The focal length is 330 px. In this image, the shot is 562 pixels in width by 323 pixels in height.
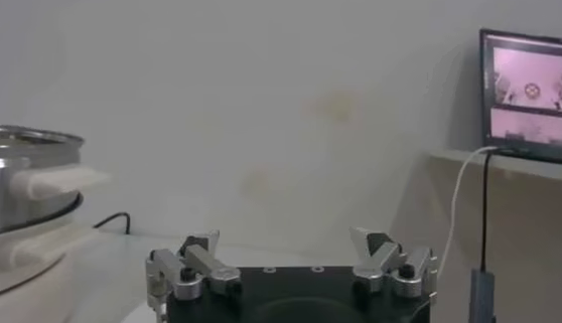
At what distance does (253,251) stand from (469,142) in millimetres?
509

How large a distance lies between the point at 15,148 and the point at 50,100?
0.45m

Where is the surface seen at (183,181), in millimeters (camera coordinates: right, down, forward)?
(-199, 41, 671)

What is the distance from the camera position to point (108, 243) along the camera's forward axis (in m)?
0.62

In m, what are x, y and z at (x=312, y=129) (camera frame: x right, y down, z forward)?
(0.064, -0.066, 0.679)

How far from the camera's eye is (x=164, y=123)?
0.66m

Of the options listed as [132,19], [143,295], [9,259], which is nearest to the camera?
[9,259]

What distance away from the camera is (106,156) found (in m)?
0.65

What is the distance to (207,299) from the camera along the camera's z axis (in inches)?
5.48

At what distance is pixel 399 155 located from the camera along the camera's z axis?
697 millimetres

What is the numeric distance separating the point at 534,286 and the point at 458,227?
17.6cm

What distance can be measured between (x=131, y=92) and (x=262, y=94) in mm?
261

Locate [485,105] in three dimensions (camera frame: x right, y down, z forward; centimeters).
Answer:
(39.6, -10.9, 64.3)

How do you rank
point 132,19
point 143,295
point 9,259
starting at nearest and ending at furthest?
1. point 9,259
2. point 143,295
3. point 132,19

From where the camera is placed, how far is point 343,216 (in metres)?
0.70

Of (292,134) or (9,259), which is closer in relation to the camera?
(9,259)

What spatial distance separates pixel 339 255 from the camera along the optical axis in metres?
0.71

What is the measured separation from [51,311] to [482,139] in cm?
72.5

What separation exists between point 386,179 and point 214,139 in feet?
1.21

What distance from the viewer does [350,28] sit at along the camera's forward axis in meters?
0.67

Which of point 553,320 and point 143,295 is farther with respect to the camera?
point 553,320

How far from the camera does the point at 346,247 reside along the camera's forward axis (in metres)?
0.71

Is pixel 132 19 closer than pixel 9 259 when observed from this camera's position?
No
